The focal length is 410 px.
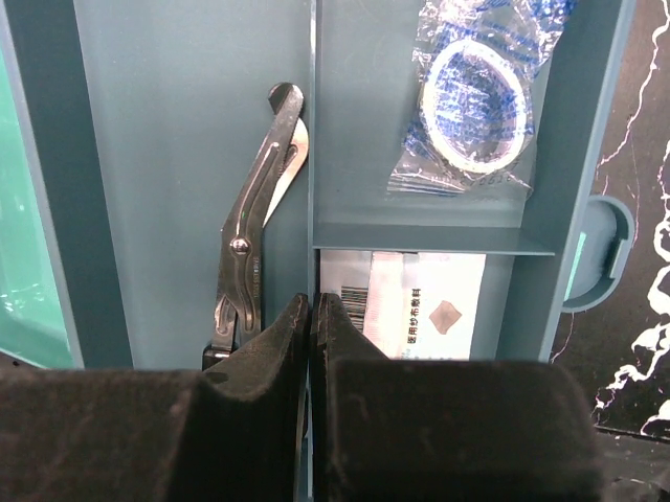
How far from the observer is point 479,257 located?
0.146m

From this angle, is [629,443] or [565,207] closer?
[565,207]

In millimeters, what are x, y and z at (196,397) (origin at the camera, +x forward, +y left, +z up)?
(38, 13, -13)

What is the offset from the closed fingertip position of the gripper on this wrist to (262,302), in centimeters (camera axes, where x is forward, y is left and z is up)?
(0.7, 2.0, -0.1)

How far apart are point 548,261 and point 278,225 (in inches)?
3.47

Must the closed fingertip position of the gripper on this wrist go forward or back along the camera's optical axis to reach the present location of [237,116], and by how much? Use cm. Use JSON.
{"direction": "back", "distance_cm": 1.9}

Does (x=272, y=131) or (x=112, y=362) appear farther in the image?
(x=112, y=362)

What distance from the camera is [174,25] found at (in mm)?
122

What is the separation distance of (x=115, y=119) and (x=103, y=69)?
15 millimetres

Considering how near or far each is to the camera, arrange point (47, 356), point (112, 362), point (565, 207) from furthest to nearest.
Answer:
point (47, 356), point (112, 362), point (565, 207)

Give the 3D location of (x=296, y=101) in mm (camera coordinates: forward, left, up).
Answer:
(124, 12, 46)

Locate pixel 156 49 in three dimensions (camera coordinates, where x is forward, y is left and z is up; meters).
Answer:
(0.124, 0.054, 0.062)

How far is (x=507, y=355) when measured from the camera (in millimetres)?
159

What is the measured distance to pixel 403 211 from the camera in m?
0.138

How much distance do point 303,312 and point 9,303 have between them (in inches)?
9.69

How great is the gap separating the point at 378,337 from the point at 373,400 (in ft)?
0.437

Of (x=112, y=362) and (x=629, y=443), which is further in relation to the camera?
(x=629, y=443)

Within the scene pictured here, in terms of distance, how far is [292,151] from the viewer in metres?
0.129

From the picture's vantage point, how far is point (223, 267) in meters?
0.140

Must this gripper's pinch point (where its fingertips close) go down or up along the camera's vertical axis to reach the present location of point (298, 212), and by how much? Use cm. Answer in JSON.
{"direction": "up", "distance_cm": 3.1}

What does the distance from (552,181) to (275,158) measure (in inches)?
3.31

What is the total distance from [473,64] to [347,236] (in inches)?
2.45

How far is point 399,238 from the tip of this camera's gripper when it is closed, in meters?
0.040

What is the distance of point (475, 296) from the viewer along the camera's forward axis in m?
0.153

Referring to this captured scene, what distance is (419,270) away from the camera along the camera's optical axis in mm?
149

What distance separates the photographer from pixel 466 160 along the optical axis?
126mm

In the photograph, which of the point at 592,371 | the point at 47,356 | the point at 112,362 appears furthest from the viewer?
the point at 592,371
